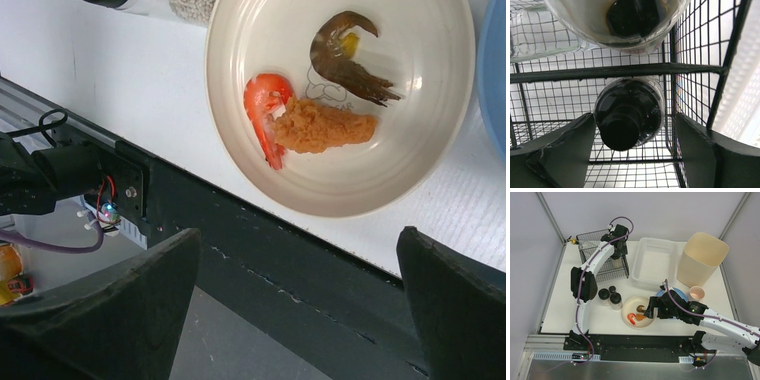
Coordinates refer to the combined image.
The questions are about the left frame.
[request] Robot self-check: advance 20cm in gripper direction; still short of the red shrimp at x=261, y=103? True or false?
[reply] false
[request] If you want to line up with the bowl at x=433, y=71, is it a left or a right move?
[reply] right
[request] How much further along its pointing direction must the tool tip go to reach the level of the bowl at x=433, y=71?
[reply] around 10.9cm
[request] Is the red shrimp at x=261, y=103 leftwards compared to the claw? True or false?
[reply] true
